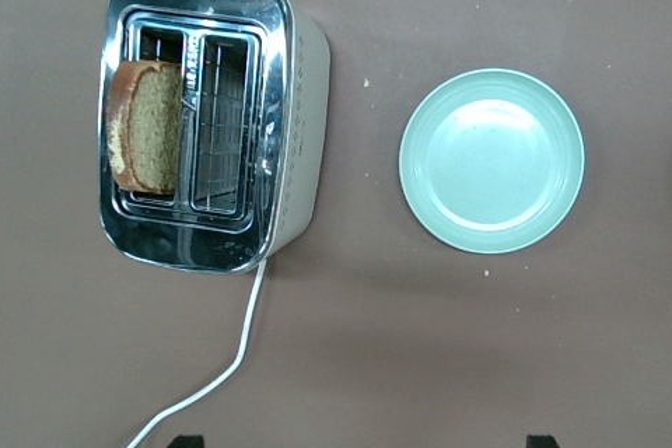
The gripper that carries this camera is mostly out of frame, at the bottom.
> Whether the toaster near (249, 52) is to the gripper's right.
No
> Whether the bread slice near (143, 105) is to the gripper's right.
No
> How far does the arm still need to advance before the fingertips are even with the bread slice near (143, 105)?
25.9 cm
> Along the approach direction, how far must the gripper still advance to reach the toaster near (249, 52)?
27.4 cm
